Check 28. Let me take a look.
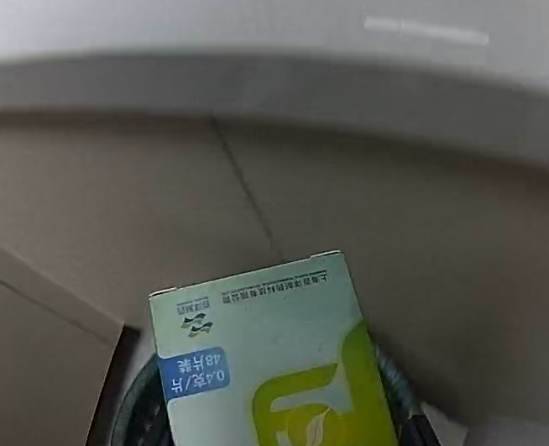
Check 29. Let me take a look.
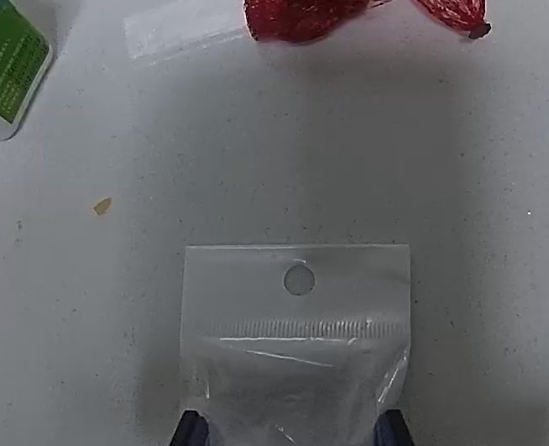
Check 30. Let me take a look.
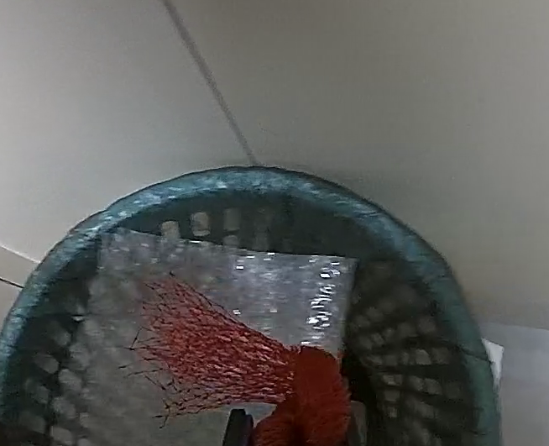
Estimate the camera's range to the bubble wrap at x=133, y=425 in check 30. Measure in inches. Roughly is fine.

approx. 13 in

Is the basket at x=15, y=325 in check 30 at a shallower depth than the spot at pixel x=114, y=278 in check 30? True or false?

true

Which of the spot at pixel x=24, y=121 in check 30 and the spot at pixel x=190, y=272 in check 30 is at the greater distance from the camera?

the spot at pixel x=190, y=272 in check 30

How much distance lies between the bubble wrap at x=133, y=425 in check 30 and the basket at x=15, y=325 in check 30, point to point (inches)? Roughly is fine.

approx. 4 in

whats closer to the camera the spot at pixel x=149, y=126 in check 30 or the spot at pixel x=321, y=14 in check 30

the spot at pixel x=321, y=14 in check 30

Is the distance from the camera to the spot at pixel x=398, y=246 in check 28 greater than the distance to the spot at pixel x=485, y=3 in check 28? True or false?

true

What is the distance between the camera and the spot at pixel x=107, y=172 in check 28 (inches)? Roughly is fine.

approx. 13 in

